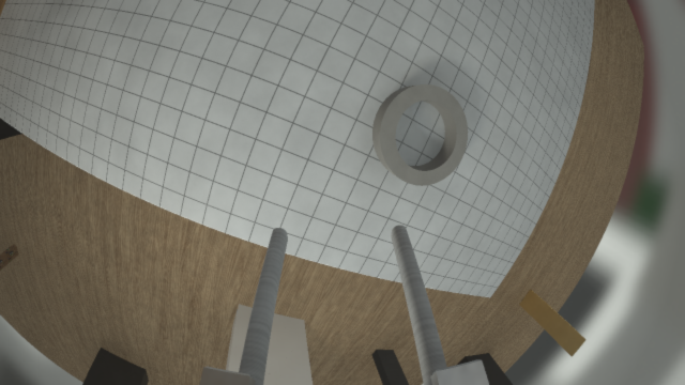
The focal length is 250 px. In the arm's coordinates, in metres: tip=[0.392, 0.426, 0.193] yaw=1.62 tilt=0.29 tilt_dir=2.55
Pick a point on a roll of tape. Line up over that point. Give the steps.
Roll of tape: pixel (451, 138)
Spot straight below the gripper: (318, 180)
Offset right in the image ≈ 0.151 m
Offset up in the image ≈ 0.045 m
Image right, in the arm's axes = (cos(yaw), sin(yaw)) = (cos(1.62), sin(1.62)) = (-0.049, 0.999)
Image up, in the arm's axes = (-sin(yaw), cos(yaw)) = (-0.999, -0.049)
Move = offset right × image right + offset up × image up = 0.151 × (-0.049, 0.999) + 0.045 × (-0.999, -0.049) = (-0.052, 0.149) m
New position = tip + move = (0.392, 0.426) + (-0.052, 0.149) = (0.340, 0.575) m
Length of the move = √((-0.052)² + 0.149²) = 0.158 m
Already lined up (within 0.02 m)? 0.158 ≥ 0.02, so no
